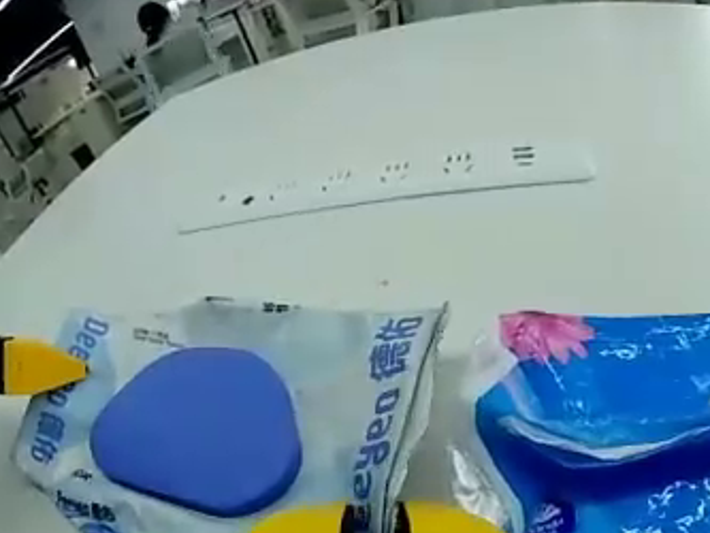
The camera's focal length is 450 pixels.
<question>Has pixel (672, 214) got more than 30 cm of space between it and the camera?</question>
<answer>no</answer>
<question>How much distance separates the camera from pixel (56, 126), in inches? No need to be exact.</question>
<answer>The depth is 145 in.</answer>
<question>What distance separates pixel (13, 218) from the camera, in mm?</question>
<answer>I'd say 3503 mm.</answer>
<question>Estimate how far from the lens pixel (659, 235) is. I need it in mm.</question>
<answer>About 178 mm.</answer>
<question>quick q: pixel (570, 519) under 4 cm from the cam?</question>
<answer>no</answer>
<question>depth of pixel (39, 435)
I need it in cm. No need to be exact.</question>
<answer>Pixel (39, 435) sits about 18 cm away.</answer>
